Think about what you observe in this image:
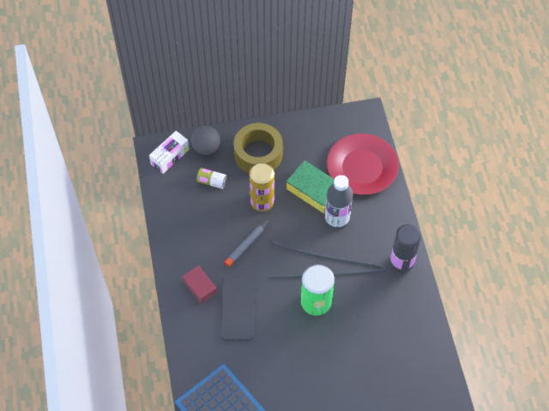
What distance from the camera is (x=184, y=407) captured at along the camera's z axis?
208.4 cm

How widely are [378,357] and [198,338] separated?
1.255ft

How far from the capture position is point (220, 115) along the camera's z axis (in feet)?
9.79

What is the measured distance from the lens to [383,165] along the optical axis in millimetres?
2376

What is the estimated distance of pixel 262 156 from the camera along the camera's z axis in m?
2.39

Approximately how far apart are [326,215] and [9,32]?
76.56 inches

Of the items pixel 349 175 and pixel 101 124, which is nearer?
pixel 349 175

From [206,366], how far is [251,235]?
0.32 m

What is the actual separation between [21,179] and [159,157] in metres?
1.25

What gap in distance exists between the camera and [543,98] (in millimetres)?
3610

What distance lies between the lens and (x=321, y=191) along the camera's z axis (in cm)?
230.7

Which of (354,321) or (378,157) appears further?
(378,157)

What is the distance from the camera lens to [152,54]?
8.796 ft

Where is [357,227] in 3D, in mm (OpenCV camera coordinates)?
(186, 49, 2303)

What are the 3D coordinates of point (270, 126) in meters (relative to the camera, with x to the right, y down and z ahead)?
(-0.009, -0.184, 2.377)

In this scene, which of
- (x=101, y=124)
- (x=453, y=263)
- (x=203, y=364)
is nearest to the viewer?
(x=203, y=364)

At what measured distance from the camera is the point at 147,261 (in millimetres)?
3296
